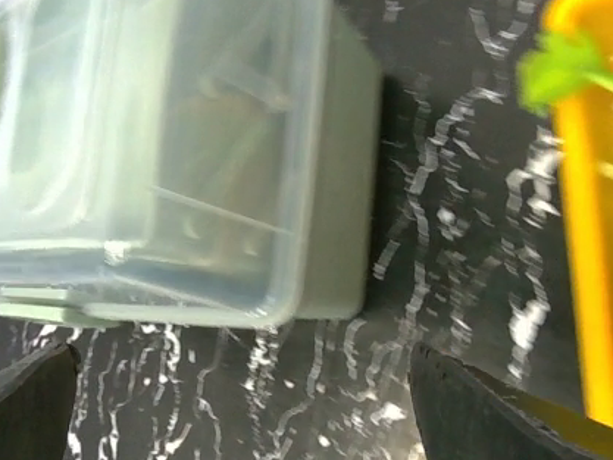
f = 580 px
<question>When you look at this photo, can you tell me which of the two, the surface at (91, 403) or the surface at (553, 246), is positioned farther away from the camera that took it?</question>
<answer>the surface at (91, 403)</answer>
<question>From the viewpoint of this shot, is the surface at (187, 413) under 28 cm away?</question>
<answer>no</answer>
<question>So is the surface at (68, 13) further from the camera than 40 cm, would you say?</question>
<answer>no</answer>
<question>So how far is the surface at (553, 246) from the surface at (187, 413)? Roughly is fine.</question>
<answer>approximately 31 cm</answer>
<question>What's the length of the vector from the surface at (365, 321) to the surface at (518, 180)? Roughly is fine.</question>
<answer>approximately 13 cm</answer>
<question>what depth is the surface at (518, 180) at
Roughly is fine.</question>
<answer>approximately 36 cm</answer>
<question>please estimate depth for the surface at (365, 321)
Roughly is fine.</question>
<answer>approximately 40 cm</answer>
